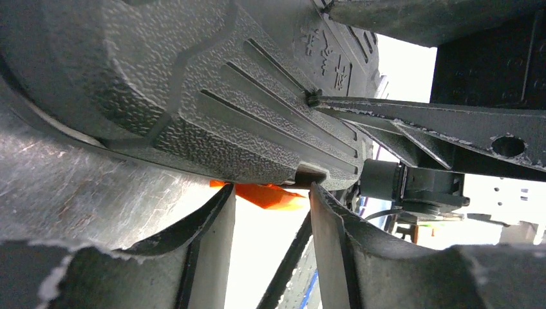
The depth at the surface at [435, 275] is 38 mm.
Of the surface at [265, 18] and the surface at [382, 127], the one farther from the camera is the surface at [382, 127].
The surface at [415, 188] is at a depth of 381 mm.
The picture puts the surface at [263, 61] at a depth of 100 mm.
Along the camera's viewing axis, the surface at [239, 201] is 205 mm out.
